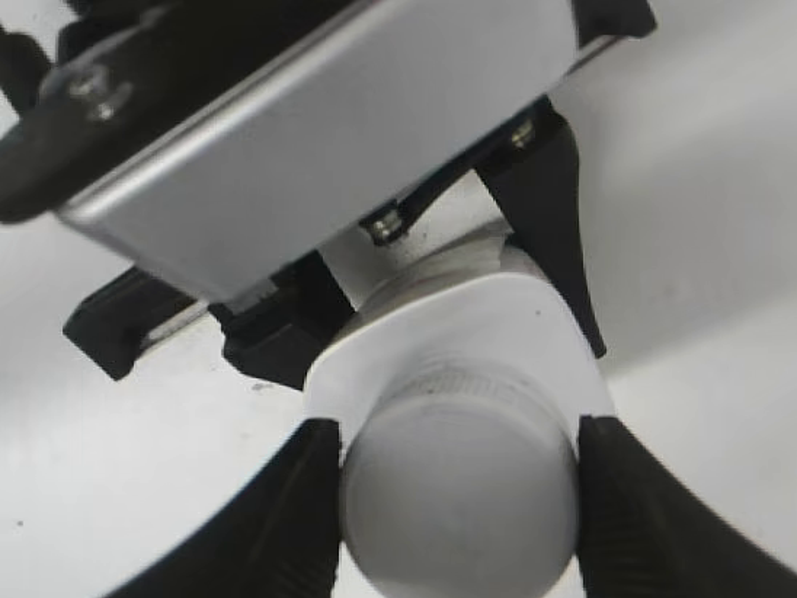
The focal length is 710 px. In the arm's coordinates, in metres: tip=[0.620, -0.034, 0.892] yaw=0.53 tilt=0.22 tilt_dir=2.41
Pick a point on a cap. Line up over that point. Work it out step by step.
Cap: at (457, 509)
Spot straight below the gripper: (462, 472)
Offset right in the picture ~ 0.000 m
Offset up in the picture ~ 0.000 m
Picture right, in the arm's axes = (cos(yaw), sin(yaw)) = (cos(0.53), sin(0.53)) = (0.863, 0.506)
Picture up, in the arm's axes = (-sin(yaw), cos(yaw)) = (-0.506, 0.863)
Move = offset right * picture right + offset up * picture up = 0.000 * (0.863, 0.506) + 0.000 * (-0.506, 0.863) = (0.000, 0.000) m
New position = tip + move = (0.620, -0.034) + (0.000, 0.000) = (0.620, -0.034) m
Distance to move = sqrt(0.000**2 + 0.000**2) = 0.000 m
Already lined up (within 0.02 m)? 0.000 < 0.02, so yes
